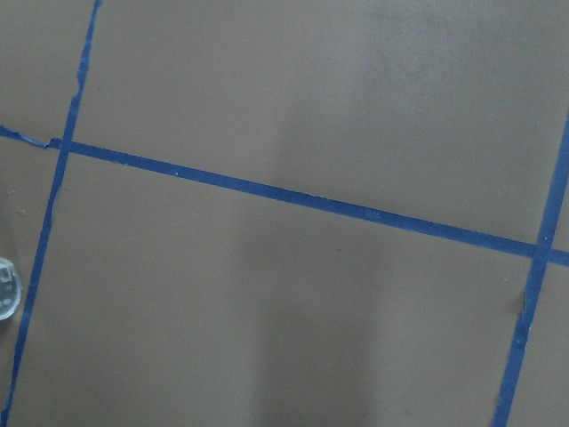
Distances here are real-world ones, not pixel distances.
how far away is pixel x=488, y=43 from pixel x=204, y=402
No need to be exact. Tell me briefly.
Roughly 36 centimeters.

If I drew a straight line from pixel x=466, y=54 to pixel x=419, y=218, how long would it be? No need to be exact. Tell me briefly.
It's about 13 centimeters.

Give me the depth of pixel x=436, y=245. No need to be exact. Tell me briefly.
31 centimeters or so.

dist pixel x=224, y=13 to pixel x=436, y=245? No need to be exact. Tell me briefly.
Roughly 26 centimeters in a straight line.

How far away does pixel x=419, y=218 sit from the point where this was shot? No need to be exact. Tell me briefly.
I'd say 31 centimeters.

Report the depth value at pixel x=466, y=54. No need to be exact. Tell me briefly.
31 centimeters or so.

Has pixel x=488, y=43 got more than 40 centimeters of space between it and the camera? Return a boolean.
False

